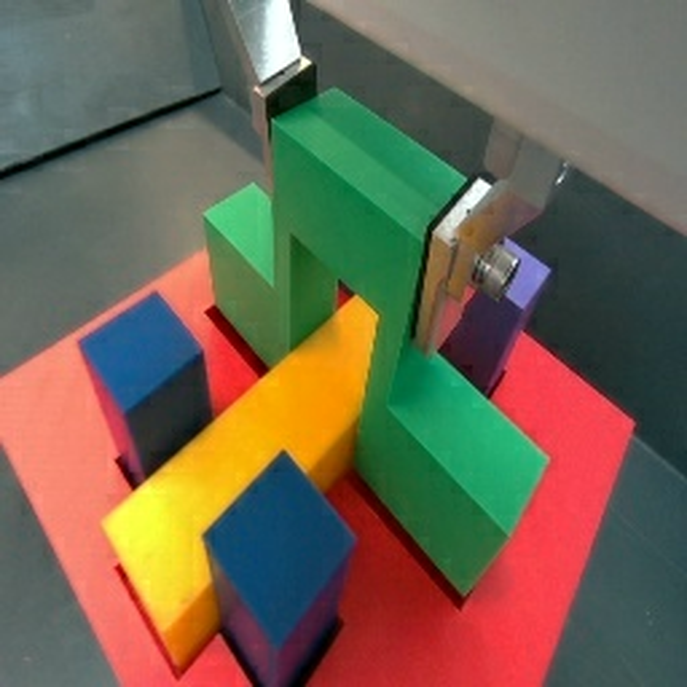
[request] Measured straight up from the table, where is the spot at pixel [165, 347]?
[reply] 10.9 centimeters
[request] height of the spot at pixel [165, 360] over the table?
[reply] 10.9 centimeters
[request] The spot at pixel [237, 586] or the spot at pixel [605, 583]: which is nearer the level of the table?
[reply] The spot at pixel [605, 583]
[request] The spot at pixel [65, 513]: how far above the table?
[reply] 5.4 centimeters
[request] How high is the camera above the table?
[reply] 22.0 centimeters
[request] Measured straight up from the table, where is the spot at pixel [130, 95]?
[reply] 1.8 centimeters
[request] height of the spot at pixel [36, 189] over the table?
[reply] 0.0 centimeters
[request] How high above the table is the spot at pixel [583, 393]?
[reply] 5.5 centimeters
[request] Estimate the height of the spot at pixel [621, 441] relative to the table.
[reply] 5.5 centimeters
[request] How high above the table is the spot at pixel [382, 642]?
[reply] 5.5 centimeters
